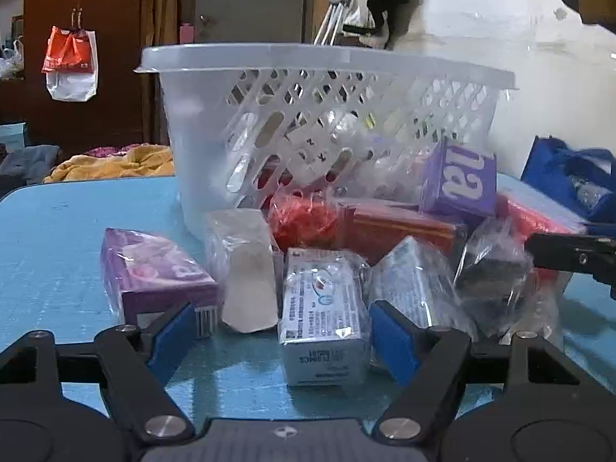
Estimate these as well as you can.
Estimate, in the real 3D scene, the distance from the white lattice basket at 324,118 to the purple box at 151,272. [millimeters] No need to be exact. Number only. 137
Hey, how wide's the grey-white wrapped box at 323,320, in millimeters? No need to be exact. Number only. 32
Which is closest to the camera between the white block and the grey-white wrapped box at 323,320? grey-white wrapped box
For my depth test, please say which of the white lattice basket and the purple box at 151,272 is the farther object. white lattice basket
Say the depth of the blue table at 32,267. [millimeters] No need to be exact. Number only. 225
